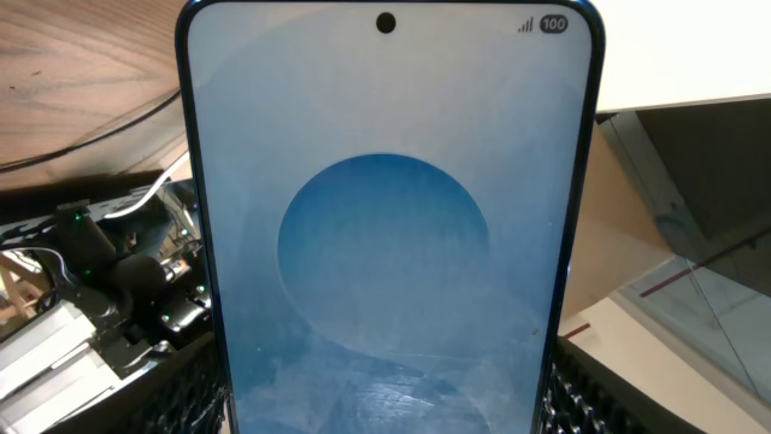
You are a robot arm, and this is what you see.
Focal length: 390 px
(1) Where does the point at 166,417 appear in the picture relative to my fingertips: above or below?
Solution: Below
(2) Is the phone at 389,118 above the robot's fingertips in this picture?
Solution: Yes
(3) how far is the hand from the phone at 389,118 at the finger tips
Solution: Approximately 5.7 cm
